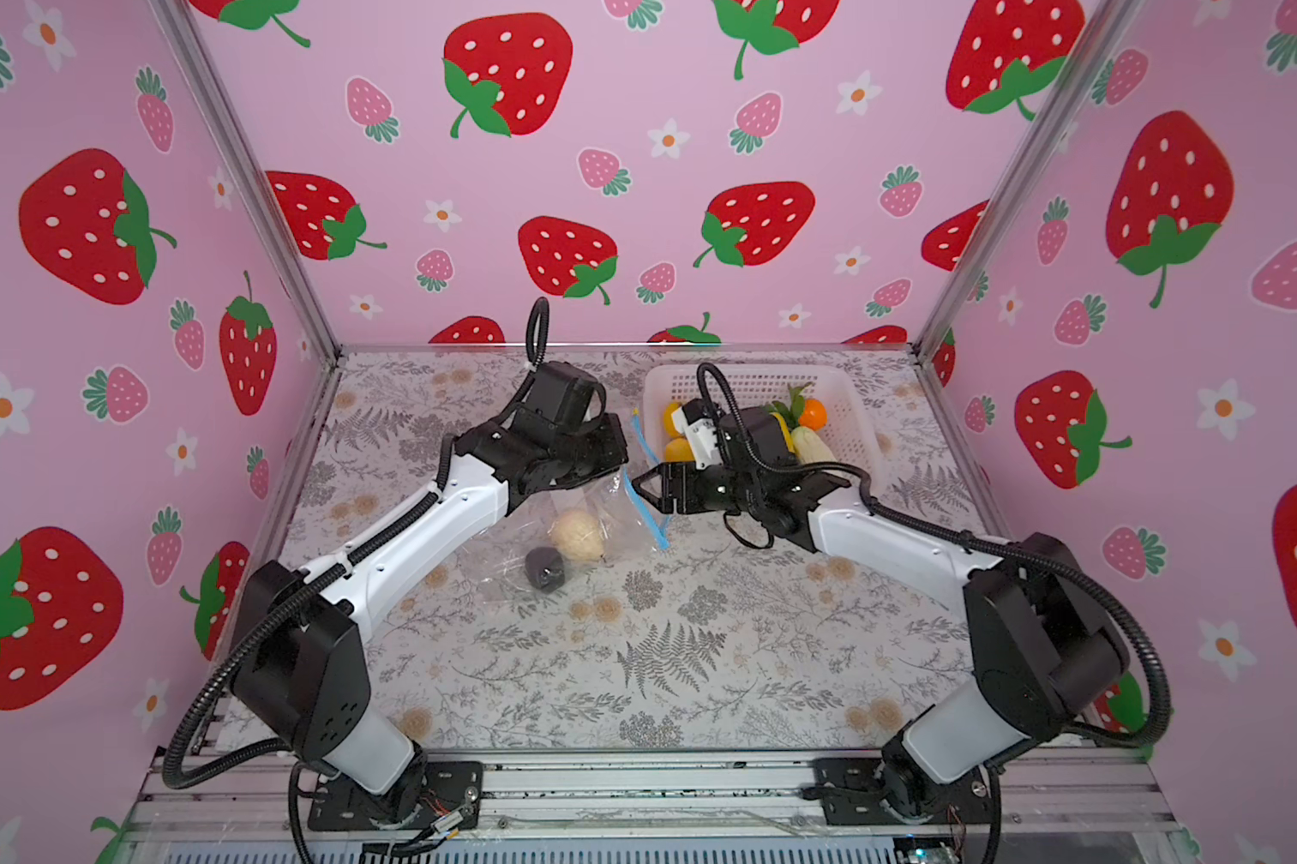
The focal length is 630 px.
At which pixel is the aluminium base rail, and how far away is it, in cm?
(1066, 815), 74.4 cm
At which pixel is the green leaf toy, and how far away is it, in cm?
(799, 403), 106.7 cm
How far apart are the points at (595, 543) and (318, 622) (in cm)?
52.1
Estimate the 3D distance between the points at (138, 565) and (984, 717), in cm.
92.4
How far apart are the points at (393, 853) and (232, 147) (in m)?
0.971
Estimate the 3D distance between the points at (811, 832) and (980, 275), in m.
0.931
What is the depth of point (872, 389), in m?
1.182
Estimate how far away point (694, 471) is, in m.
0.795
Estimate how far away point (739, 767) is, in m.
0.787
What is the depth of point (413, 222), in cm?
106.8
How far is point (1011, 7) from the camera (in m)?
0.830
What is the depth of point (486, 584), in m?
0.935
